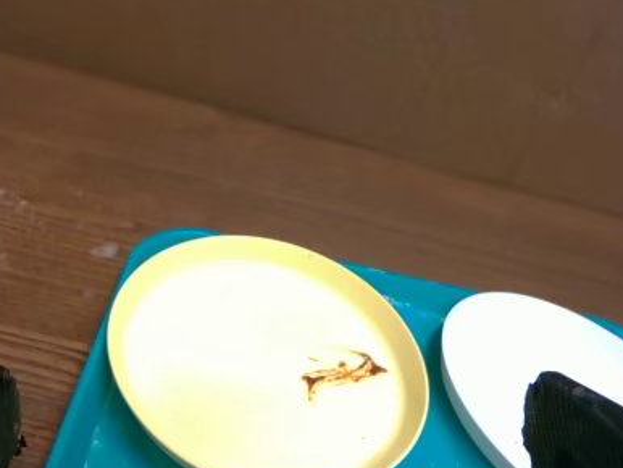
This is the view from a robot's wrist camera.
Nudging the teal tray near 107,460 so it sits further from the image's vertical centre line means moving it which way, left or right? Left
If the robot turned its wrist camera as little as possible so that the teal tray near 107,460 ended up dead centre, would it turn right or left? Left
